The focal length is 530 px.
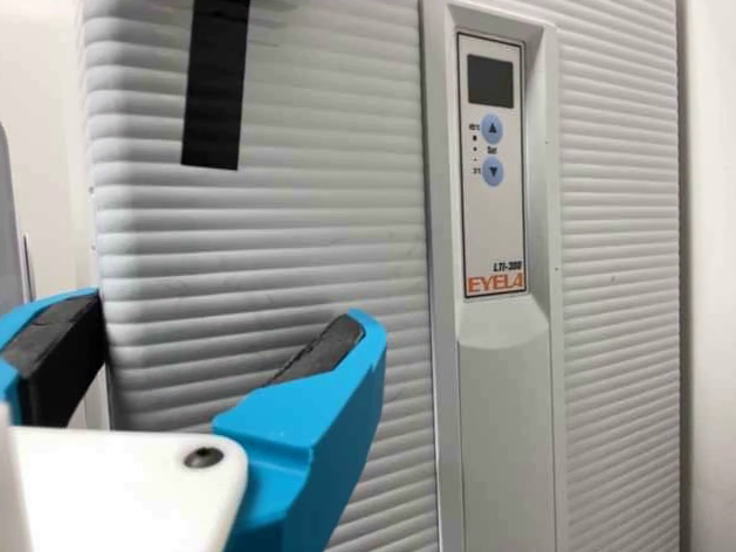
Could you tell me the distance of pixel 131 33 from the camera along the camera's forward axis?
155mm

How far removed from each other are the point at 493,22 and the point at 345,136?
8.8 cm

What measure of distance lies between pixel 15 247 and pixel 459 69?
0.622ft

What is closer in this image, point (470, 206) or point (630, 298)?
point (470, 206)

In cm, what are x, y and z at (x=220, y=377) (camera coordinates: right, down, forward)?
(-4.8, 3.3, 17.4)

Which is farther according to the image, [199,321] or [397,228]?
[397,228]

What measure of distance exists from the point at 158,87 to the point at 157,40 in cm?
1.4

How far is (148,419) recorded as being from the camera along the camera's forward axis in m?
0.164

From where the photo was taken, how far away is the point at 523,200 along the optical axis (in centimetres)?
23.6

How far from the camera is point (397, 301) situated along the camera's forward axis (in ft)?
0.671

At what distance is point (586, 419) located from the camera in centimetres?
25.6

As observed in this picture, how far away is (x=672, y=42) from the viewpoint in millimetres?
278

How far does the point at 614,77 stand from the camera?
0.259 metres

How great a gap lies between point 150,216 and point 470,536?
0.180 meters

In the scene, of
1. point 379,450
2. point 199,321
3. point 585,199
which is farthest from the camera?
point 585,199

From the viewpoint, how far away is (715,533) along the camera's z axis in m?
0.308

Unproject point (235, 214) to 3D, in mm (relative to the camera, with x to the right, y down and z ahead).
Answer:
(-43, -20, 173)

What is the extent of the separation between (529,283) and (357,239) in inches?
3.57

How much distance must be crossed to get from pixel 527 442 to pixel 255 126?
0.574 feet

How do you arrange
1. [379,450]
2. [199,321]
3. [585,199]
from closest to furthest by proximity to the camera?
[199,321] → [379,450] → [585,199]

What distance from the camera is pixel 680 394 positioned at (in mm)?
302

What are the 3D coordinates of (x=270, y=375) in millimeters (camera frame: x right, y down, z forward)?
(-33, 34, 181)

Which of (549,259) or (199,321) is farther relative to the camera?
(549,259)
